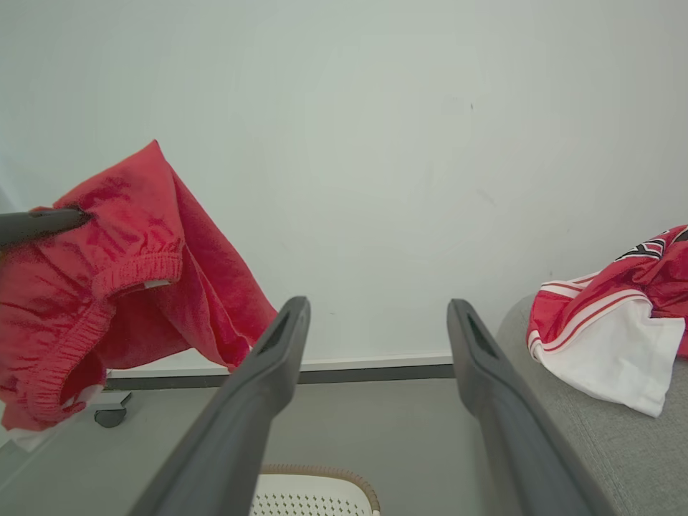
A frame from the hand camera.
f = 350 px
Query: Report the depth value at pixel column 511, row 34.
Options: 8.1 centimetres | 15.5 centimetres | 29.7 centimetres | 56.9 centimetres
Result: 56.9 centimetres
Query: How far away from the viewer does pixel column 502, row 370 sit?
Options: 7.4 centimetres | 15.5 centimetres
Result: 7.4 centimetres
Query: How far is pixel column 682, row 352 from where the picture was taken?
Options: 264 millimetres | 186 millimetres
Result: 264 millimetres
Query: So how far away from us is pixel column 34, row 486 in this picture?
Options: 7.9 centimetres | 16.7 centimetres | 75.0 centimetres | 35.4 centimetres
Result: 75.0 centimetres
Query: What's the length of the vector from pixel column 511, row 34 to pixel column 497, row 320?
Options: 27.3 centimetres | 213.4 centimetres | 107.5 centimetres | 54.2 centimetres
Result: 54.2 centimetres
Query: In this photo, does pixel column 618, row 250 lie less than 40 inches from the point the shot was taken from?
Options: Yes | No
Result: Yes
